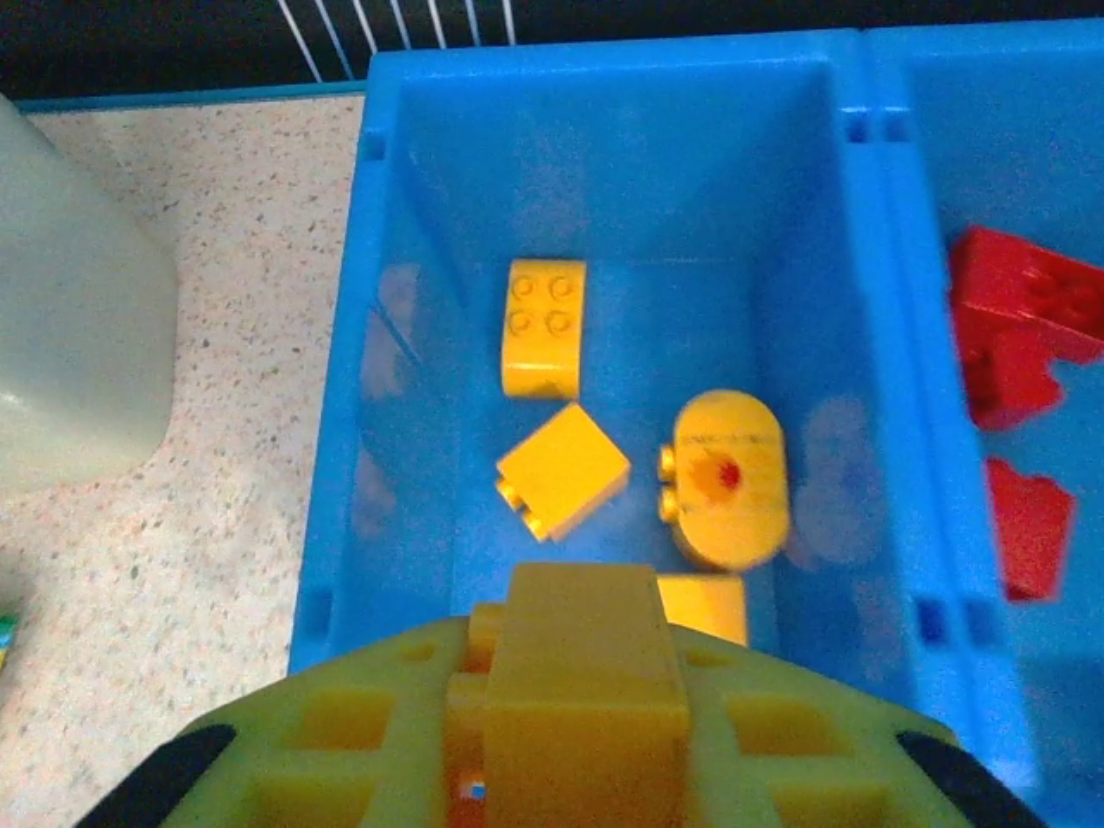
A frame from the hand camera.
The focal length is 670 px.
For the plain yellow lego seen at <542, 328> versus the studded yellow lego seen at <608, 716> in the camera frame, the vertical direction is up.
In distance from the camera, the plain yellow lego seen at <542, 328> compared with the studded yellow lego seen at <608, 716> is farther.
